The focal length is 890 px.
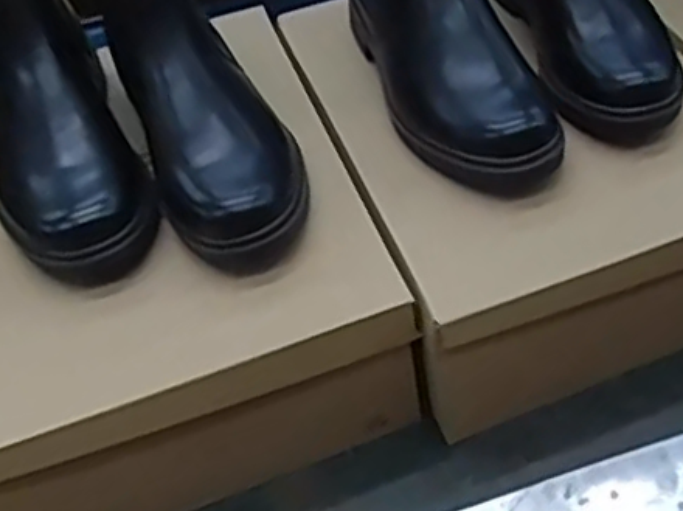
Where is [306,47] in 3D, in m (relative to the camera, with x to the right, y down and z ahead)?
(-0.026, -0.159, 0.682)

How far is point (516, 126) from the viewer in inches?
20.89

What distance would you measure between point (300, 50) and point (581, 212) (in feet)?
0.85

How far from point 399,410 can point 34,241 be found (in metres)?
0.24

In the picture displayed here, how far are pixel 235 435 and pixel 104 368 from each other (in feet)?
0.31

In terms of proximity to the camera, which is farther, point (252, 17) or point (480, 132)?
point (252, 17)

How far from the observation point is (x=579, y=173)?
55.1cm

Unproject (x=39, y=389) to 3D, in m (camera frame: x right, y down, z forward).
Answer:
(-0.161, 0.072, 0.502)

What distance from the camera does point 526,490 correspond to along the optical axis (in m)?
0.53

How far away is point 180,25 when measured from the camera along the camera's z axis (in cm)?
55.2

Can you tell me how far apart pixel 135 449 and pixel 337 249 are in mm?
163

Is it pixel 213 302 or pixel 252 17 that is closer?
pixel 213 302

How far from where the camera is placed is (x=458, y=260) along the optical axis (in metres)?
0.53

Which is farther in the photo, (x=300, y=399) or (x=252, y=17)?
(x=252, y=17)

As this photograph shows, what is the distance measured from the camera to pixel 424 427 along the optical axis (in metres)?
0.59

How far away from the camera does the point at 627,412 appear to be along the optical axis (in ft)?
1.93

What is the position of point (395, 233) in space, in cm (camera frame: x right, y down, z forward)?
(3.3, -1.3, 54.0)

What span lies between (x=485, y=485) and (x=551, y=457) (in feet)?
0.16

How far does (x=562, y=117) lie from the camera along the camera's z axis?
22.75 inches

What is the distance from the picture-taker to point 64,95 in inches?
22.16

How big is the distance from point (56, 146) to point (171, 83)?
79 millimetres
